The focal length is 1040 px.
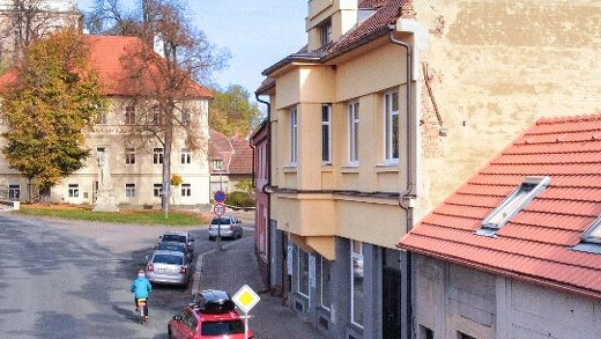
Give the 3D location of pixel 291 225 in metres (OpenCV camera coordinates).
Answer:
(-0.19, 1.31, 24.59)

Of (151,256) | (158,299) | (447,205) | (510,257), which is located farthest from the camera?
(151,256)

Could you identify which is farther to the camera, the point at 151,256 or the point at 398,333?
the point at 151,256

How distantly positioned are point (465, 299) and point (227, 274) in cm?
2455

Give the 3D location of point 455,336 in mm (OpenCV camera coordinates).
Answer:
(2501, 2682, 16552)

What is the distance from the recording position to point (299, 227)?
23834mm

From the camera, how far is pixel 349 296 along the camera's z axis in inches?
952

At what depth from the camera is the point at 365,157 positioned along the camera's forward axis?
70.0 feet

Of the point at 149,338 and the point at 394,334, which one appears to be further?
the point at 149,338

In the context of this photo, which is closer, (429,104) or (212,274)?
(429,104)

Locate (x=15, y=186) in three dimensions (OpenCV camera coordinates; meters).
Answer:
(-18.93, 1.20, 71.82)

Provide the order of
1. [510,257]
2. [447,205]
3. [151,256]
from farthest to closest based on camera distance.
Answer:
[151,256] → [447,205] → [510,257]

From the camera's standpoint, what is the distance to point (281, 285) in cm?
3355

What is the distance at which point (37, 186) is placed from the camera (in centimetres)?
6820

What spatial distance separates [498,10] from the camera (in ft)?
62.0

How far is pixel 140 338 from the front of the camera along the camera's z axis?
2732 cm

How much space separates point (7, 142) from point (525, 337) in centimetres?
6086

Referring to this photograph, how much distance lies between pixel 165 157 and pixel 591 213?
170ft

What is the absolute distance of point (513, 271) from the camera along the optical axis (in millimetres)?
13495

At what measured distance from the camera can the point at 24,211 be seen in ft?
210

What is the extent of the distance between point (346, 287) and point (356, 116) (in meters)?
4.22

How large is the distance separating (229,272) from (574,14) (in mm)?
23923

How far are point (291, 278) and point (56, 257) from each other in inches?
633
